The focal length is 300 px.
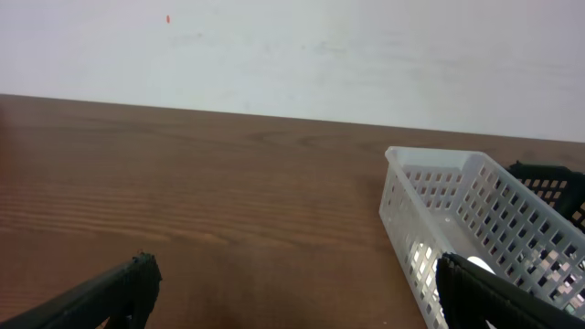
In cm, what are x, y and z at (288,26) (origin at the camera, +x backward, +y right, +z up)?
(-52.9, -1.3, 24.8)

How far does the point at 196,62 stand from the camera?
0.559 meters

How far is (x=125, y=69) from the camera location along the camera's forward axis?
1.848 feet

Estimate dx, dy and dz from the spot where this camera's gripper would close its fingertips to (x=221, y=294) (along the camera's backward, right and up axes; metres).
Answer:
(-0.171, -0.065, -0.083)

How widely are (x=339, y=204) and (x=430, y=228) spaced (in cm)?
16.0

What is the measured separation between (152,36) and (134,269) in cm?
56.5

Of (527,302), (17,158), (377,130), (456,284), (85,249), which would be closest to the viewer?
(527,302)

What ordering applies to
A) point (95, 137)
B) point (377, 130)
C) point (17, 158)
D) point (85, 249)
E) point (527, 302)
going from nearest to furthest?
1. point (527, 302)
2. point (85, 249)
3. point (17, 158)
4. point (95, 137)
5. point (377, 130)

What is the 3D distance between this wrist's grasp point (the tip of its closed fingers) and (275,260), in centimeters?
21.9

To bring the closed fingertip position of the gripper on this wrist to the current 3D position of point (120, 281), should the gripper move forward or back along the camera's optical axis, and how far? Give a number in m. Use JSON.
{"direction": "back", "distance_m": 0.019}

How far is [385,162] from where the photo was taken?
499mm

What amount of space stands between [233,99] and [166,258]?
377mm

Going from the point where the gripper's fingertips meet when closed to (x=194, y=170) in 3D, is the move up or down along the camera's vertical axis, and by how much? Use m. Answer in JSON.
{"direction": "up", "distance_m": 0.026}

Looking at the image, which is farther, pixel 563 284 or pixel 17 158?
pixel 17 158

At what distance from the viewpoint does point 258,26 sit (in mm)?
530

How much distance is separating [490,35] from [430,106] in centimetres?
15.7

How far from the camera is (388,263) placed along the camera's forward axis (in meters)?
0.315

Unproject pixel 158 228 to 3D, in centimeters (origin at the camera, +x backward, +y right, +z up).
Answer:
(-32.3, -15.0, -7.0)

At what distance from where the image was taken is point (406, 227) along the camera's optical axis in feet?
0.977

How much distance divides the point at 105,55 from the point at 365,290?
0.595 m

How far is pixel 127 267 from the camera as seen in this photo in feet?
0.266

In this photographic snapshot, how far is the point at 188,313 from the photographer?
24.8cm

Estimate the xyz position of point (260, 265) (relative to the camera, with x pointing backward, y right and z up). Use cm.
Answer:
(-29.7, -3.5, -10.1)

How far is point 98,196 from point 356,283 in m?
0.315

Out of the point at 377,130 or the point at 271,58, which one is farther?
the point at 377,130

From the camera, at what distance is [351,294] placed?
27.9cm

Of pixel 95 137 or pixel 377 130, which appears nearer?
pixel 95 137
